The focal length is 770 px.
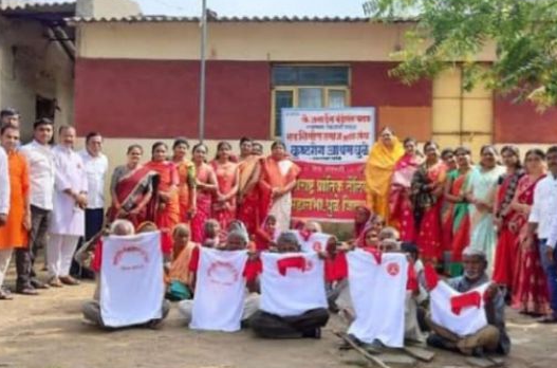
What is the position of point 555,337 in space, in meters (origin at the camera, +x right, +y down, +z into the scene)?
(2.53, 1.41, 7.11)

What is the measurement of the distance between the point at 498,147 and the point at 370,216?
4588 mm

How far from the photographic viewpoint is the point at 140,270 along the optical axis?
6.98m

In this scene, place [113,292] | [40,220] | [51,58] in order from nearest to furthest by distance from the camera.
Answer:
[113,292] < [40,220] < [51,58]

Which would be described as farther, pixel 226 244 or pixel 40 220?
pixel 40 220

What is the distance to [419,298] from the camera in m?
6.43

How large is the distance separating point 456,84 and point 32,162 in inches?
289

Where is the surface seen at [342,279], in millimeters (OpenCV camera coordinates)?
(616, 917, 7368)

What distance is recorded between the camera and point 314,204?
1057 centimetres

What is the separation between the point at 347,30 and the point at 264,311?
7.49m

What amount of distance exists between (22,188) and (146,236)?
6.96ft

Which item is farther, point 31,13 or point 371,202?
point 31,13

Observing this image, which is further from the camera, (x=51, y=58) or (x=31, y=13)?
(x=51, y=58)

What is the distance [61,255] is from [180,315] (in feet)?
9.18

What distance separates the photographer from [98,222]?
10.3 metres

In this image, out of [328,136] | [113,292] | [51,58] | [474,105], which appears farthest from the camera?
[51,58]

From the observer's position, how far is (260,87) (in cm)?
1321

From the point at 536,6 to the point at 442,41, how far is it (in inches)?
40.1

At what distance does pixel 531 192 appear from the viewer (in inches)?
326

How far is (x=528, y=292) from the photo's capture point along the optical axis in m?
8.21

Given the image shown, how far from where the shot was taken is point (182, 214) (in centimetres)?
949

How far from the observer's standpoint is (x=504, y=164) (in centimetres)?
921

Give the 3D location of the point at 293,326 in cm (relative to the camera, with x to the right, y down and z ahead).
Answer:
(13, 122, 659)
